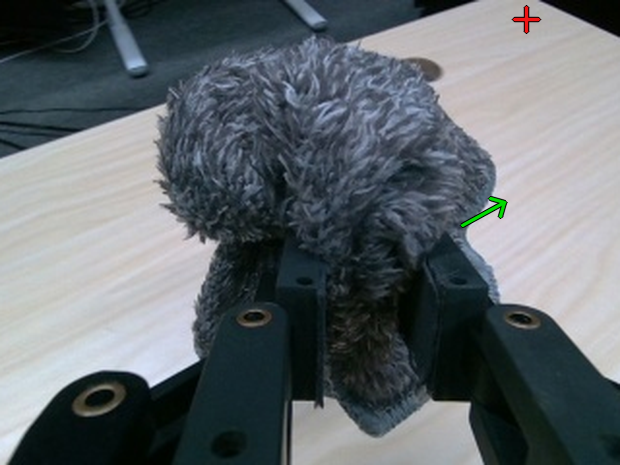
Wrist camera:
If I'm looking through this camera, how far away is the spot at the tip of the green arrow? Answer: About 12.7 inches.
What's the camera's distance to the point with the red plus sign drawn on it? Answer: About 20.0 inches.
